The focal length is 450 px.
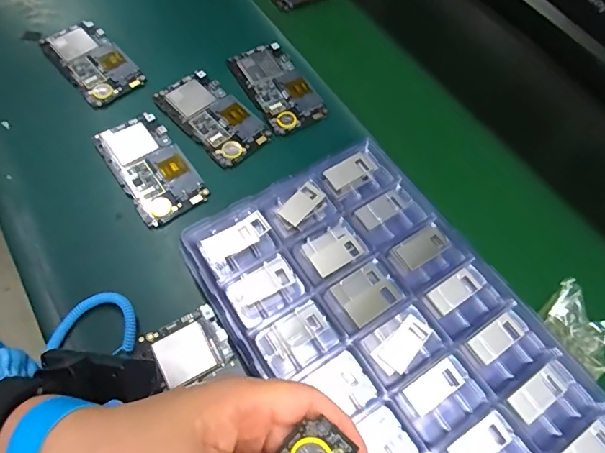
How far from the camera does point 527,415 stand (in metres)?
0.328

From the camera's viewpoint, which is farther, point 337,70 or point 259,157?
point 337,70

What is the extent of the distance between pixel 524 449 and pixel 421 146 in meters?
0.444

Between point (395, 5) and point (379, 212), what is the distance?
580 millimetres

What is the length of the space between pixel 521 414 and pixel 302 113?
1.126ft

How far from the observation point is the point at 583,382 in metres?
0.340

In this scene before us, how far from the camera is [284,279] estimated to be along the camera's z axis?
1.220ft

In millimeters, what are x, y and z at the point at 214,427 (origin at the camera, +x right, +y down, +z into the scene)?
(-39, 89, 199)

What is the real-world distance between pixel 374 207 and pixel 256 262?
118mm

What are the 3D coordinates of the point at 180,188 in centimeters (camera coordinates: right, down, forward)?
(-11.8, -3.7, 43.6)

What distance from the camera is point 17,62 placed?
0.508 m

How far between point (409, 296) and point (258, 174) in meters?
0.193

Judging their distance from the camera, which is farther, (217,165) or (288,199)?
(217,165)

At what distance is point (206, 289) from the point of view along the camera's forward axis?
0.356m

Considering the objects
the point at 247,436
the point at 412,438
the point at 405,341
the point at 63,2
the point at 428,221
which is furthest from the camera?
the point at 63,2

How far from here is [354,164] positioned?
16.63 inches

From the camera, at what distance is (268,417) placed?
0.690 feet

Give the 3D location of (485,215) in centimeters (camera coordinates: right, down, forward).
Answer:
(26.7, -1.6, 65.8)

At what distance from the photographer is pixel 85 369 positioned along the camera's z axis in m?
0.256

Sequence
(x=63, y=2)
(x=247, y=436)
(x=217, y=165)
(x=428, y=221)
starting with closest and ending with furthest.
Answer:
(x=247, y=436) → (x=428, y=221) → (x=217, y=165) → (x=63, y=2)

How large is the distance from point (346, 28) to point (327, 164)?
29.2cm

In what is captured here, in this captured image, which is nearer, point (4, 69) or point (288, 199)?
point (288, 199)

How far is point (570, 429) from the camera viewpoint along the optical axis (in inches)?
12.71
